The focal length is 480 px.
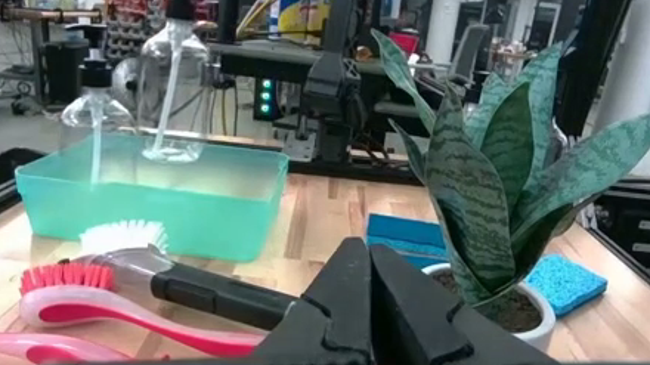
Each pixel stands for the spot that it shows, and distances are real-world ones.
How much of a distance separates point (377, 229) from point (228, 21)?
665 mm

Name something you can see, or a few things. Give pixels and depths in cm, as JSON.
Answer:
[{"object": "brushes", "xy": [111, 296], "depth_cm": 35.9}]

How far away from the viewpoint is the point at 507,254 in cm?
29.8

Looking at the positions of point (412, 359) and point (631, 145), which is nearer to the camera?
point (412, 359)

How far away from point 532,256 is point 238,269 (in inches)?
11.06

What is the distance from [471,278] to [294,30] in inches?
33.34

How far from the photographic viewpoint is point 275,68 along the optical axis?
894mm

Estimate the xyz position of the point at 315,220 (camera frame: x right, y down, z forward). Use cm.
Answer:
(-1.2, 4.8, 60.1)

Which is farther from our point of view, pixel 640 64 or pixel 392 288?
pixel 640 64

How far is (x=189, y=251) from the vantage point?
1.584ft

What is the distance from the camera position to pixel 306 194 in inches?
26.72

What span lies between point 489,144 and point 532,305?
12.5cm

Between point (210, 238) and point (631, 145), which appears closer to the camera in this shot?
point (631, 145)

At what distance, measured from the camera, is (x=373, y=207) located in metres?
0.665

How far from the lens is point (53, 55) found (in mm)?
3496

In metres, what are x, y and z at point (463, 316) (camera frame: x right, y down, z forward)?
(0.020, 0.020, 0.070)

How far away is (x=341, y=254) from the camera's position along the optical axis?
9.7cm

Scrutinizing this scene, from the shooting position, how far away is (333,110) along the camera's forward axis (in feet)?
2.398
